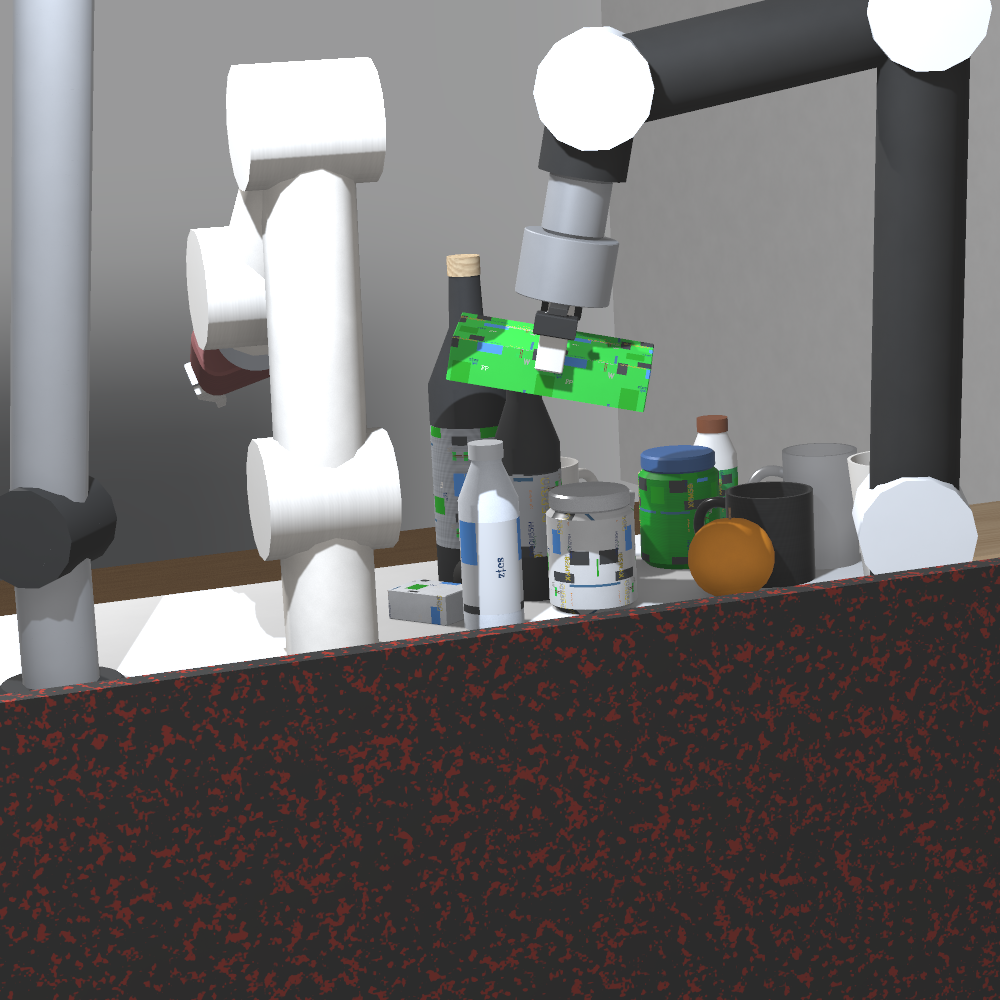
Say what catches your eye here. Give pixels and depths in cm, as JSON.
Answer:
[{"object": "jar", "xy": [591, 548], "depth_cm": 238.2}, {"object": "box", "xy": [427, 602], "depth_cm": 239.3}]

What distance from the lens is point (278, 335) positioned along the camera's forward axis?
2.073m

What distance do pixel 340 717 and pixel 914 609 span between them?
42.5 cm

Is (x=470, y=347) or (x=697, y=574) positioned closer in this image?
(x=470, y=347)

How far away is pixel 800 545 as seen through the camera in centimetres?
246.6

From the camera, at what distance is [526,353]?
7.245ft

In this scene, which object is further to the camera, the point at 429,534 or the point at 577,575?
the point at 429,534

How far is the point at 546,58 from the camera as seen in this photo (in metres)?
2.154

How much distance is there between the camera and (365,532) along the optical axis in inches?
82.89

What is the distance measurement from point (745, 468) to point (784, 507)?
4.777m

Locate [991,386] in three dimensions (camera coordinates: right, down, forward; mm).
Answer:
(1109, -256, 6251)

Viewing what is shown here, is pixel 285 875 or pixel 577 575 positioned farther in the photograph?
pixel 577 575

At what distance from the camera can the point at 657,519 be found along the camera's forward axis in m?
2.548

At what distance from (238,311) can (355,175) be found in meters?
0.142

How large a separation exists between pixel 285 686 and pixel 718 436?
0.940 m

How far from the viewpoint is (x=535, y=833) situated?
188.0cm

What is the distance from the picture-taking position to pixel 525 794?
1872 mm

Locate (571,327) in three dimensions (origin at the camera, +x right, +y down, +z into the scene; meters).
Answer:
(0.056, -0.136, 2.177)
